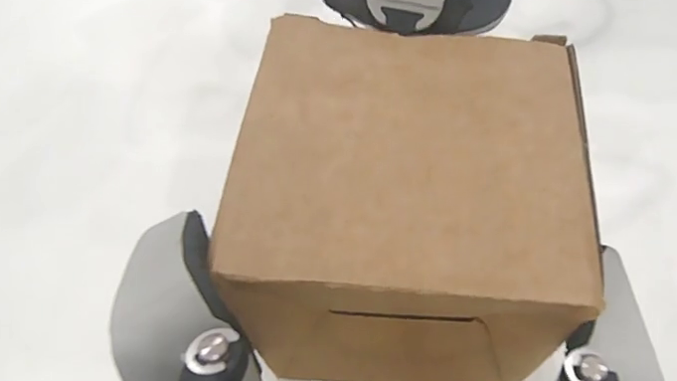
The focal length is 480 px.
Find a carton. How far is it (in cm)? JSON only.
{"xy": [409, 184], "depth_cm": 10.0}
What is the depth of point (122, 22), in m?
0.246
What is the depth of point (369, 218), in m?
0.095
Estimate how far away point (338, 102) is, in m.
0.113
